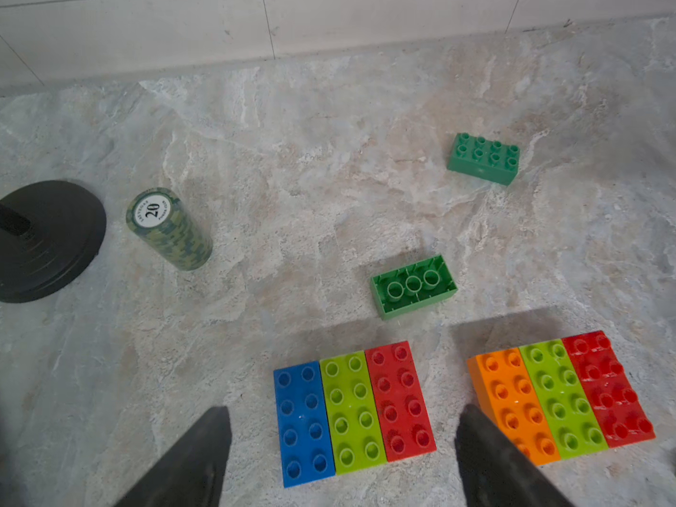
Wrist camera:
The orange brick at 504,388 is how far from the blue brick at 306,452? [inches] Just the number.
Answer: 5.1
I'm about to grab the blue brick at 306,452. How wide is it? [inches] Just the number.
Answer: 1.2
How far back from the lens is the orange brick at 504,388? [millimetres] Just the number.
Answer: 206
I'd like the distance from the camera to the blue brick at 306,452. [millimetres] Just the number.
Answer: 194
